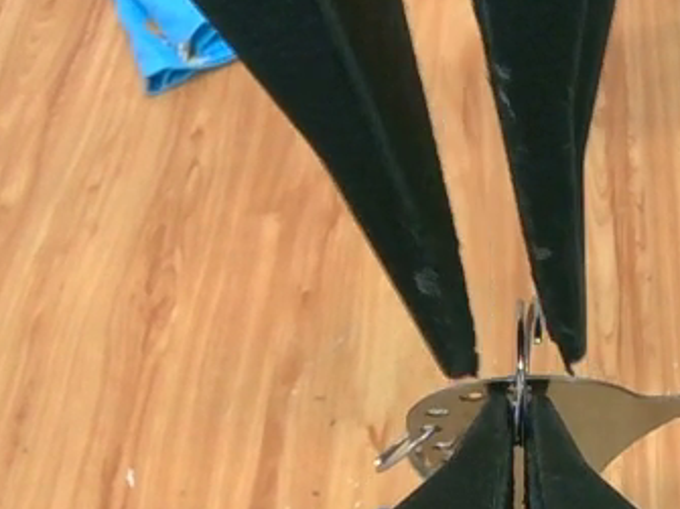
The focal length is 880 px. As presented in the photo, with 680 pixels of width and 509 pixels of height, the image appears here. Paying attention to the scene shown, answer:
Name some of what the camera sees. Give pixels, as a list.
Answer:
- small metal ring [524,335]

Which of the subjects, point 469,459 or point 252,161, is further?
point 252,161

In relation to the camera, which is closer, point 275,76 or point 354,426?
point 275,76

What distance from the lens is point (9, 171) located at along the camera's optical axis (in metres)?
0.726

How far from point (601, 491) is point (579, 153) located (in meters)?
0.038

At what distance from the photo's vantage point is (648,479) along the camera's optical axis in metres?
0.409

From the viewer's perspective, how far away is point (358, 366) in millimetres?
511

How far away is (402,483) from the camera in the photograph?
0.461m

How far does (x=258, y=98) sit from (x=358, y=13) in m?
0.579

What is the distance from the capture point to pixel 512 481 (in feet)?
0.336

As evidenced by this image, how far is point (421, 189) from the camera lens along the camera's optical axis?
0.110 metres

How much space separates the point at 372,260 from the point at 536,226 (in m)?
0.448

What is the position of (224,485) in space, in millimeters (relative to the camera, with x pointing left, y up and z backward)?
(62, -129, -504)

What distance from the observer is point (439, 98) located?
60.3cm

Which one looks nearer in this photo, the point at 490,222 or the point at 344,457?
the point at 344,457

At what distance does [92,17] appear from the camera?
2.626 ft

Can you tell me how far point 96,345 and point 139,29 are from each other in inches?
10.80

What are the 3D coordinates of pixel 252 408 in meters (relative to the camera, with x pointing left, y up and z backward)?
(0.048, -0.090, -0.525)
